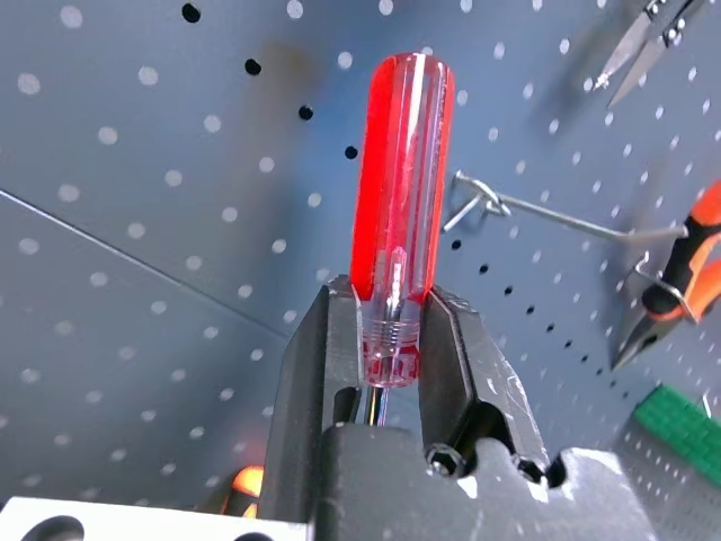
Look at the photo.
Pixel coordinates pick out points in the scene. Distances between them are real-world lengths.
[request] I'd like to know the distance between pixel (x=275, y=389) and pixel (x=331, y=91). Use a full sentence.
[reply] A straight line from pixel (x=275, y=389) to pixel (x=331, y=91) would be 12.8cm long.
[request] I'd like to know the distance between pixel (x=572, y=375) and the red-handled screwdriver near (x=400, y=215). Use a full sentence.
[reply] A straight line from pixel (x=572, y=375) to the red-handled screwdriver near (x=400, y=215) would be 22.8cm long.
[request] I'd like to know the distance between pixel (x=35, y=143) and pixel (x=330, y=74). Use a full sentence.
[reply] A straight line from pixel (x=35, y=143) to pixel (x=330, y=74) would be 9.7cm long.
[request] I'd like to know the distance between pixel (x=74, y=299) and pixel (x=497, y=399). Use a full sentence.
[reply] A straight line from pixel (x=74, y=299) to pixel (x=497, y=399) would be 14.9cm long.
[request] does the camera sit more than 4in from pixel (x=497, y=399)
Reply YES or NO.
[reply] NO
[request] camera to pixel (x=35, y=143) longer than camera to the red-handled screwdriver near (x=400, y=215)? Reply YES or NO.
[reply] YES
